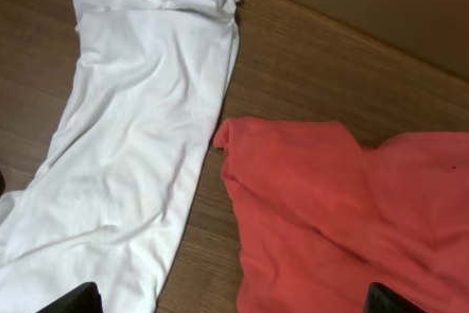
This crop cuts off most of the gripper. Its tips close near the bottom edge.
- How far off are the gripper fingertips from the red cloth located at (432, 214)? Use centimetres. Number only.
= 30.0
